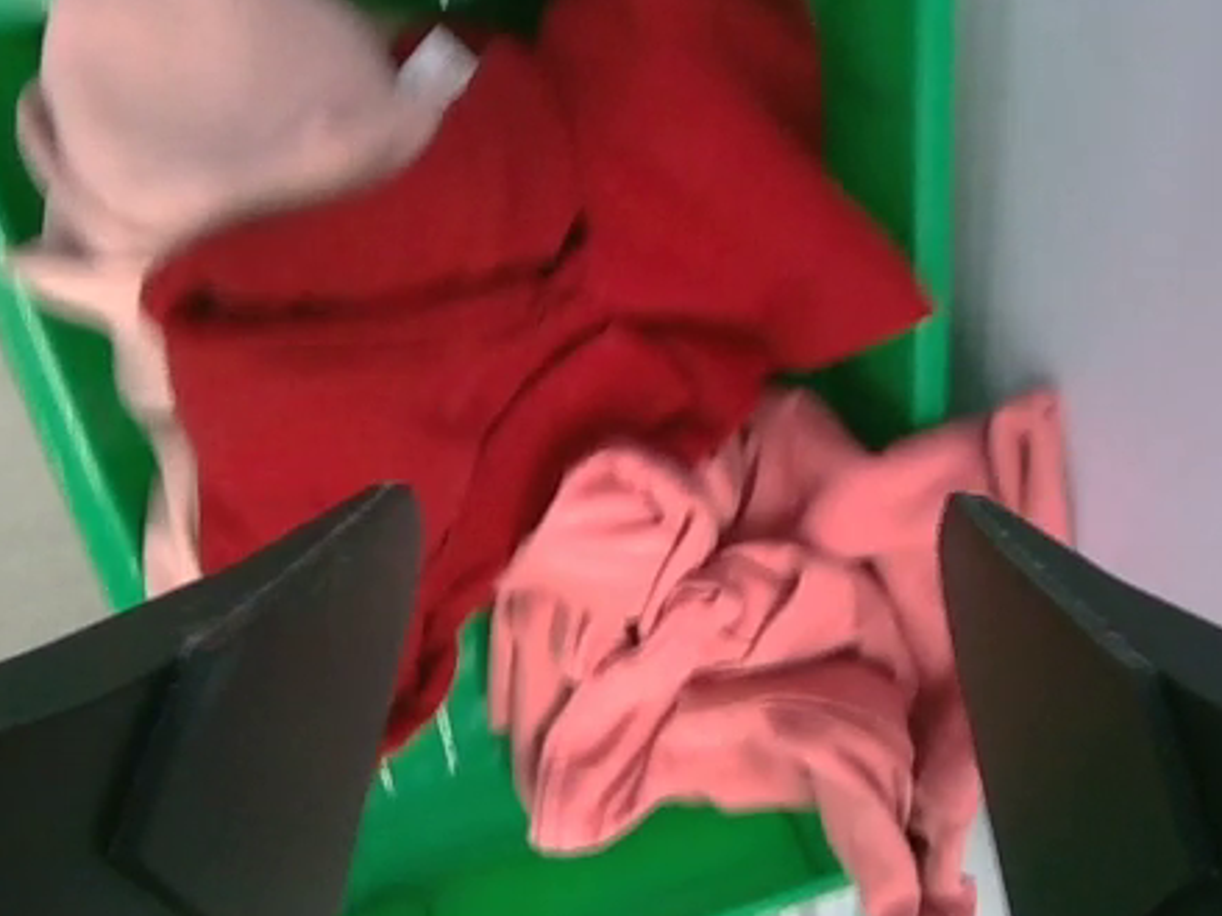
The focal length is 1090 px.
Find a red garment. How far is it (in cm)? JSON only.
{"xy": [616, 243], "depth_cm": 28.3}
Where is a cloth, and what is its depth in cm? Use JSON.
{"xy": [722, 633], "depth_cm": 34.7}
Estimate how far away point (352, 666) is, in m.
0.121
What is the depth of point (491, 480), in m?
0.306
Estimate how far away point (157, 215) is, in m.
0.198
